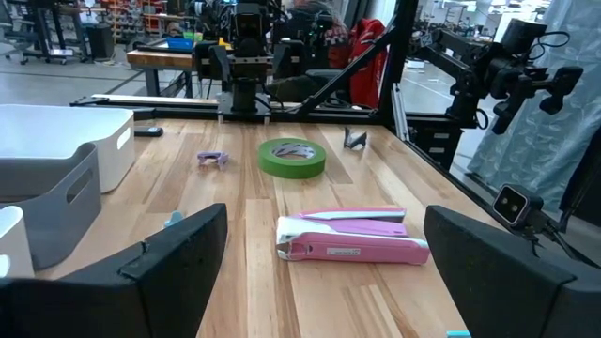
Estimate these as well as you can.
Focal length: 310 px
1. How far off is point (x=375, y=120) from whoever took this picture? Tell me briefly.
It's 811 mm away.
2. how far between point (x=396, y=146) and point (x=375, y=120)
Tell me briefly.
Roughly 150 mm in a straight line.
3. Does point (x=314, y=85) or point (x=396, y=146) sit farther from the camera? Tell me briefly.
That would be point (x=314, y=85).
4. From the camera's point of view, is point (x=453, y=177) or point (x=434, y=153) farther away? Tell me briefly.
I'd go with point (x=434, y=153).
5. Checking: how far is point (x=31, y=219) from my camera right now? Tell me briefly.
254 mm or so.
